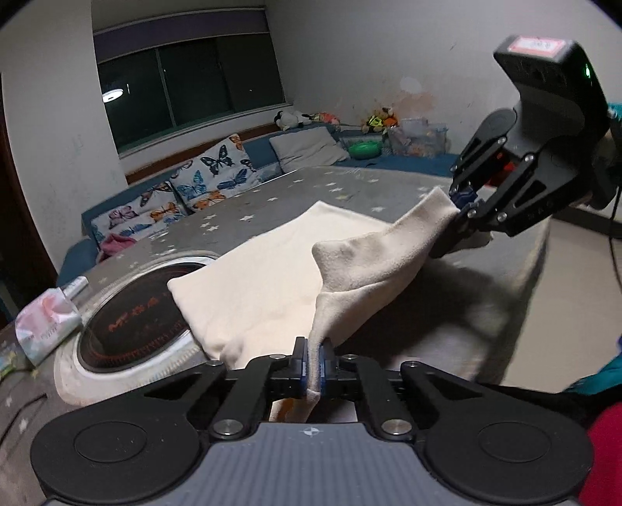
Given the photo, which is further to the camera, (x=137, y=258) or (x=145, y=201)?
(x=145, y=201)

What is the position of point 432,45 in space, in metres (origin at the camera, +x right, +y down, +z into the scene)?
(0.899, -1.715, 1.528)

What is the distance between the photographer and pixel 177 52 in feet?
6.666

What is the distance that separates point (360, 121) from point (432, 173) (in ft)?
4.069

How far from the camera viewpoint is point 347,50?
2.029 m

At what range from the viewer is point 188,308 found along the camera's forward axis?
1.068 ft

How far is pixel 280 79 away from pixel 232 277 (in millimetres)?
3295

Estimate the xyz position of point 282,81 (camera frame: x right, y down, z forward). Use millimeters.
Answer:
(-340, -2183, 2761)

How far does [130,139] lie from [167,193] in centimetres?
107.4

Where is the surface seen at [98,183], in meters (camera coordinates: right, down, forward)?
(-1.489, -0.631, 1.535)

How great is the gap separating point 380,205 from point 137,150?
2.413 metres

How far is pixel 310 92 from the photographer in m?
2.598

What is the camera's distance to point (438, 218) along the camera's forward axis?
0.607 ft

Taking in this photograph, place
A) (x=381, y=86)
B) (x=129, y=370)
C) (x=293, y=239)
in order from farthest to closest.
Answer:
(x=381, y=86)
(x=293, y=239)
(x=129, y=370)

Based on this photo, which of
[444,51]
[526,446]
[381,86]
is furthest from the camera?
[381,86]

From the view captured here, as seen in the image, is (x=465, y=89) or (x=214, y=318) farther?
(x=465, y=89)

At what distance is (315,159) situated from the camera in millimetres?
2256

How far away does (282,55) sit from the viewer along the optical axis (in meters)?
2.533

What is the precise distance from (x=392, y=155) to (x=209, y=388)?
2239 millimetres

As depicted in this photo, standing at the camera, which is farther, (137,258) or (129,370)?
(137,258)

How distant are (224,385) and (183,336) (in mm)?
243

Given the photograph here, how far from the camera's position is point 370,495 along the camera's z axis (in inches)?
1.58

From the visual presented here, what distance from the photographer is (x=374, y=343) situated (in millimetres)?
231
